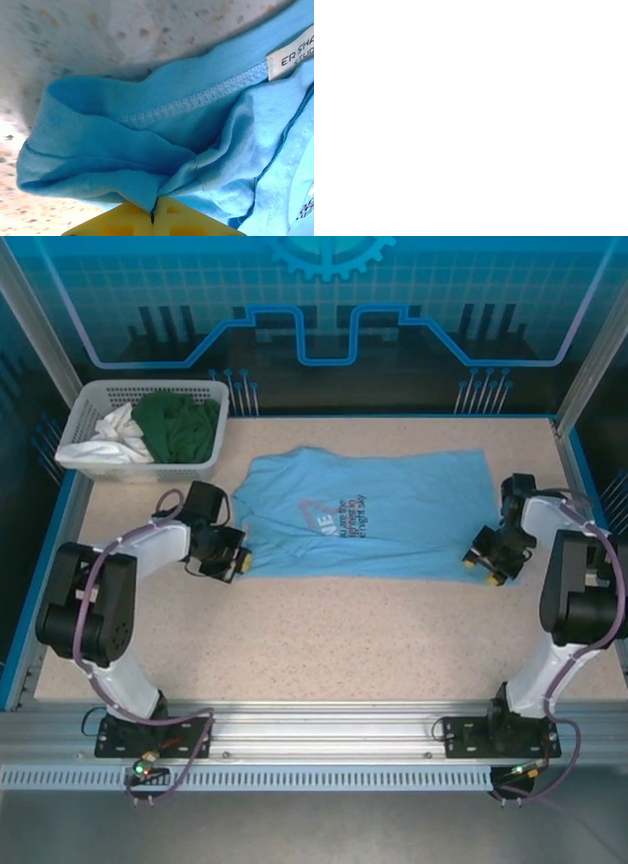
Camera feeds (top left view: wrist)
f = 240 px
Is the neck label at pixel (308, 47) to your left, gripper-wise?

no

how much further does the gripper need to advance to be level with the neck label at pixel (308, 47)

3.5 centimetres

